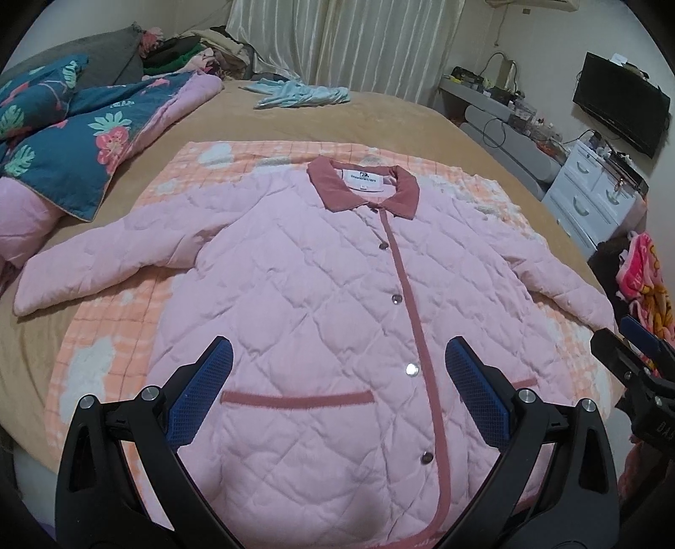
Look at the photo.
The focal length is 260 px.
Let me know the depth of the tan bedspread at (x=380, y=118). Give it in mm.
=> 966 mm
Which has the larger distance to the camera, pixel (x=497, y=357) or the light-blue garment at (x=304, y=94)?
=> The light-blue garment at (x=304, y=94)
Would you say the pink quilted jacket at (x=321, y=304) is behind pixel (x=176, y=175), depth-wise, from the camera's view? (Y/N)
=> N
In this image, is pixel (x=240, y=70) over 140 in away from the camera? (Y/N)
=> N
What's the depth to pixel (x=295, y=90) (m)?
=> 0.976 m
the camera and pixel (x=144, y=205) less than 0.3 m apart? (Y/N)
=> N
